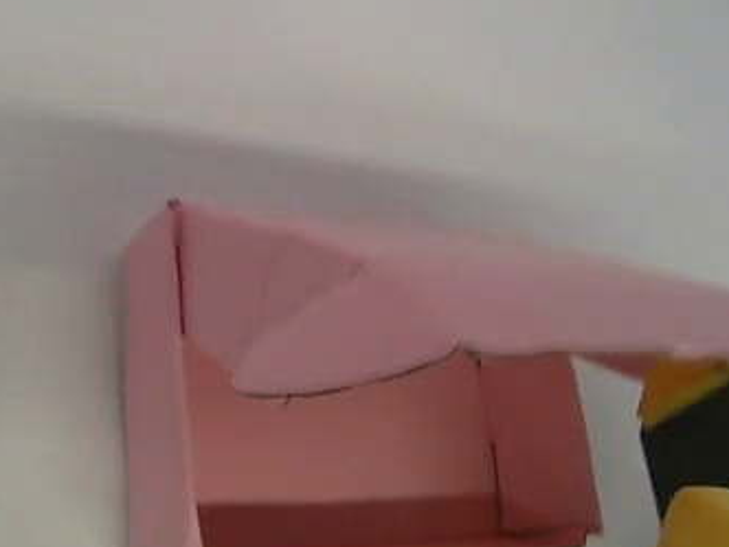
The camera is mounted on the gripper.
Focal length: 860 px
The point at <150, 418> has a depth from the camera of 250 mm.
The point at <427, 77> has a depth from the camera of 377 mm.
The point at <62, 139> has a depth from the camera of 278 mm.
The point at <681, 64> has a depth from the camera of 480 mm.
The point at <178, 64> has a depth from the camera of 311 mm.
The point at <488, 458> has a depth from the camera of 336 mm.
